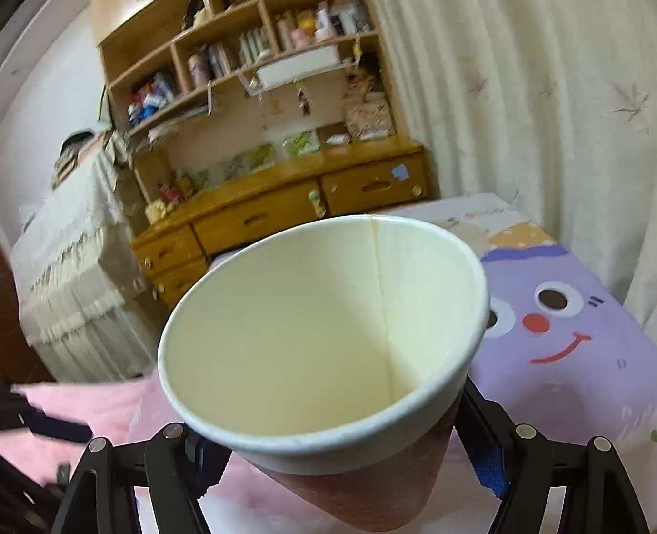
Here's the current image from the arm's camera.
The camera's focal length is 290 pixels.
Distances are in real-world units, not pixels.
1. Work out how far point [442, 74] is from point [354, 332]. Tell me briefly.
Around 77.8 centimeters.
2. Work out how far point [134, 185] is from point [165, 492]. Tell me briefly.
Around 179.0 centimeters.
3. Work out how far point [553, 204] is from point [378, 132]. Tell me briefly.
Around 122.2 centimeters.
